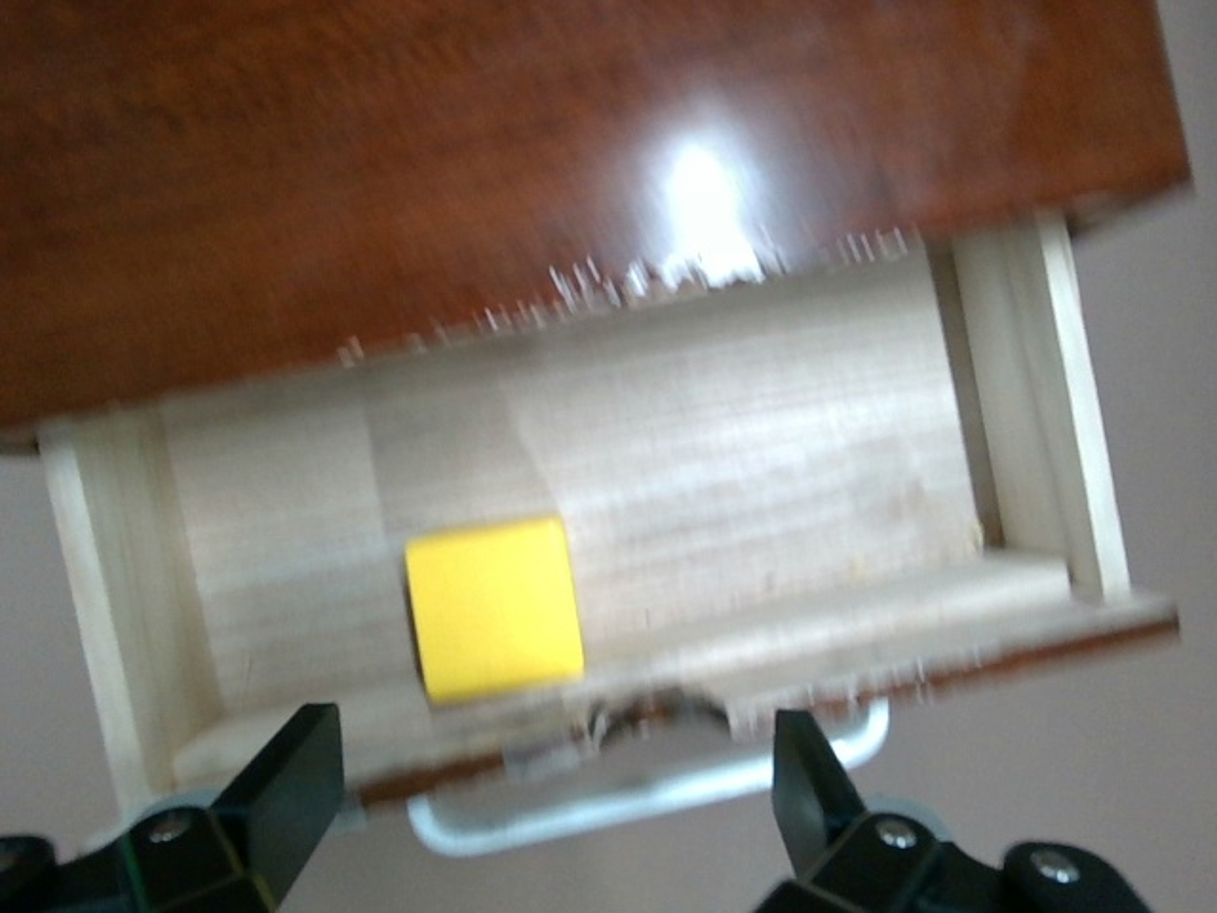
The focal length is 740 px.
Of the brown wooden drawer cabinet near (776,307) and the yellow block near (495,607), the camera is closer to the yellow block.
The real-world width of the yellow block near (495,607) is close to five centimetres.
